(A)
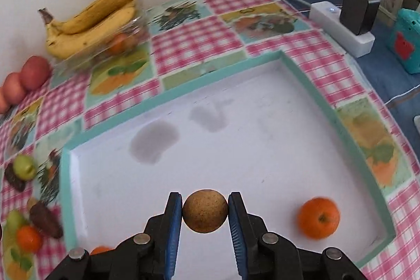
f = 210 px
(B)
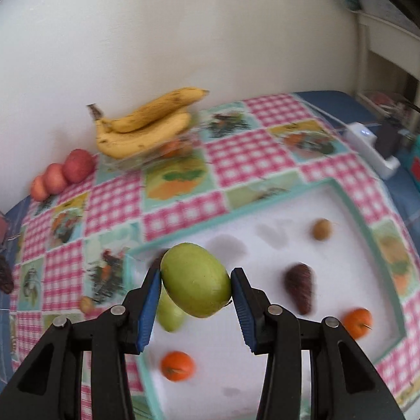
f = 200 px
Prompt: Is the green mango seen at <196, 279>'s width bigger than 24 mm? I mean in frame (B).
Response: yes

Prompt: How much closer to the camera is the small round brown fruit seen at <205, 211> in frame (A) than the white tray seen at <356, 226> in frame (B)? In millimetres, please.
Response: 77

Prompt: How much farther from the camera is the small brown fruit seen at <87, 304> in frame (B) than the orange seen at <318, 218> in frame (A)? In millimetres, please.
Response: 91

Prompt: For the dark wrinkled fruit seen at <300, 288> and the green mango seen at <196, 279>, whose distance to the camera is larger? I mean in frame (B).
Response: dark wrinkled fruit

